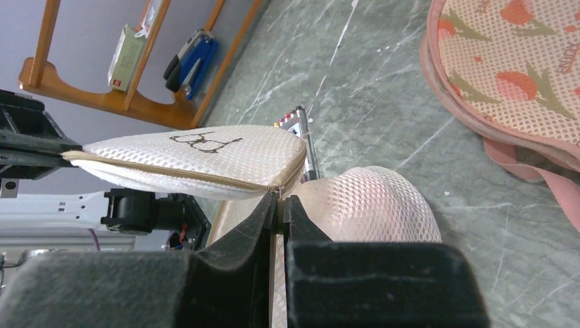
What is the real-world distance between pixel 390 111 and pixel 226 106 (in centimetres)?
37.8

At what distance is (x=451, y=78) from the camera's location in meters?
0.222

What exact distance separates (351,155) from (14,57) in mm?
742

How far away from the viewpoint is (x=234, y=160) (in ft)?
0.585

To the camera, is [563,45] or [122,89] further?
[122,89]

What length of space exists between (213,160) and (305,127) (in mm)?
235

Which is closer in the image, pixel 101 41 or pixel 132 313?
pixel 132 313

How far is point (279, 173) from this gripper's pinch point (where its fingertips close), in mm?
24

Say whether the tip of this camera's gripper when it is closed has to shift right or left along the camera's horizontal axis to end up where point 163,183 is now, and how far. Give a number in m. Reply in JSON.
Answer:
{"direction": "left", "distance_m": 0.065}

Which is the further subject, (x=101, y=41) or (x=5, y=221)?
(x=101, y=41)

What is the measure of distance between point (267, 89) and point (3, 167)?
13.96 inches

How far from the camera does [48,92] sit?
19.52 inches

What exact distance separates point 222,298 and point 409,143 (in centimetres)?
27.9

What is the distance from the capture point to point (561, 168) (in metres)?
0.198

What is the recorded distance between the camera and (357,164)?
1.091 feet

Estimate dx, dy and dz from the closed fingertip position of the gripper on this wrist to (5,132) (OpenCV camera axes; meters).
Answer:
(-0.165, -0.037, 0.024)

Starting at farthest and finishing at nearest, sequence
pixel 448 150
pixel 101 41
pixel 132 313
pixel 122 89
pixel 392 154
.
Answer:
pixel 101 41
pixel 122 89
pixel 392 154
pixel 448 150
pixel 132 313

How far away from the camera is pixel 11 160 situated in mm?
176

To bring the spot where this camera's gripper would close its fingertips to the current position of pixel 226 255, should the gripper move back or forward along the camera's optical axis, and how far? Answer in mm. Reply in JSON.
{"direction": "back", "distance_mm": 77}

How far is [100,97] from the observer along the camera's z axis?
552 millimetres

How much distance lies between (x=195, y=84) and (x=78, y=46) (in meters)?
0.273

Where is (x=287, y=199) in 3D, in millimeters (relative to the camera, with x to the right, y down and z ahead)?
(-3, 16, 129)

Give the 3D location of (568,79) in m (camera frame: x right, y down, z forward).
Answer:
(0.177, -0.054, 0.191)

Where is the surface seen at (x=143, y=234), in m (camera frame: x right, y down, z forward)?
(-0.288, 0.136, 0.562)

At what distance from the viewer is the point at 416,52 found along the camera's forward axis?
303 millimetres

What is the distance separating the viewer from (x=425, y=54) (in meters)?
0.248

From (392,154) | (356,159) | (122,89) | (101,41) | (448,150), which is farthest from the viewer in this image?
(101,41)
